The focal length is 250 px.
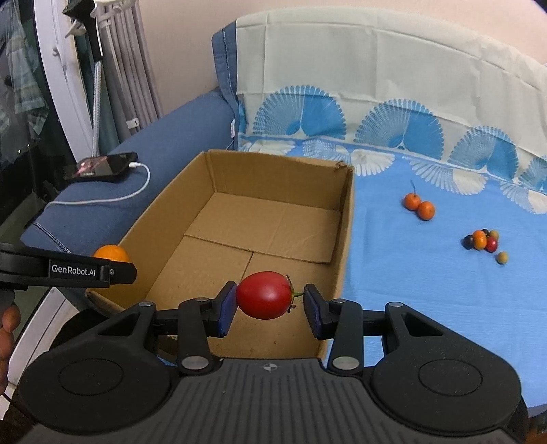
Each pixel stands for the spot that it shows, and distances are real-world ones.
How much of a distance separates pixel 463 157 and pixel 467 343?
77.1 centimetres

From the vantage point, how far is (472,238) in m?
0.40

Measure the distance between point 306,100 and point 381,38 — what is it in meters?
0.29

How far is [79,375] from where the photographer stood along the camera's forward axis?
4.2cm

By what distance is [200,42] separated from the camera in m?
0.76

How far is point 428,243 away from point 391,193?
0.16 metres

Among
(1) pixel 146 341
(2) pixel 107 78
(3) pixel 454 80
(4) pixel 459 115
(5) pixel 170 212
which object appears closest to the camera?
(1) pixel 146 341

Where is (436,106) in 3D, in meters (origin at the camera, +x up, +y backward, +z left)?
(0.338, -0.538, -0.455)

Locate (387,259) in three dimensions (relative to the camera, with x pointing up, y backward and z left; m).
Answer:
(-0.054, -0.414, -0.202)

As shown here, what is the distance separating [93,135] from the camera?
2.121 ft

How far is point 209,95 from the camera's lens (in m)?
0.71

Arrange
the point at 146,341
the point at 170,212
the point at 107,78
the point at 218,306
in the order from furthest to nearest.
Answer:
the point at 107,78, the point at 170,212, the point at 218,306, the point at 146,341

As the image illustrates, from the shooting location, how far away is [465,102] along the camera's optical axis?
498 mm

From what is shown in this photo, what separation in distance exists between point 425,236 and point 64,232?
629mm

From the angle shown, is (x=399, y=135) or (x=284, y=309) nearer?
(x=284, y=309)

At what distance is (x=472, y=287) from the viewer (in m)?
0.34

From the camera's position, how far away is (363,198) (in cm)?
53.4

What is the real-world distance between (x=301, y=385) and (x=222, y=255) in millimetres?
377

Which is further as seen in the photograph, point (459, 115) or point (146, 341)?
point (459, 115)

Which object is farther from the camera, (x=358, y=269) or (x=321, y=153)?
(x=321, y=153)

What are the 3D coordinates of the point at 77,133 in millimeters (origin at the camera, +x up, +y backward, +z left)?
(423, -828, 856)

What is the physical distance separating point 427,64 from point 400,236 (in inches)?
19.26

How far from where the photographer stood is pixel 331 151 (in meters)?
0.68
